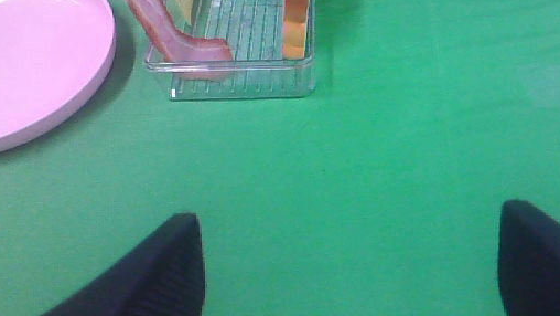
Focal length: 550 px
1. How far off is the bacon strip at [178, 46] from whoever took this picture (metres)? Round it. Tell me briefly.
0.48 m, roughly.
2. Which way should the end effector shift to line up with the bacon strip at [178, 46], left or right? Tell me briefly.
Easy: left.
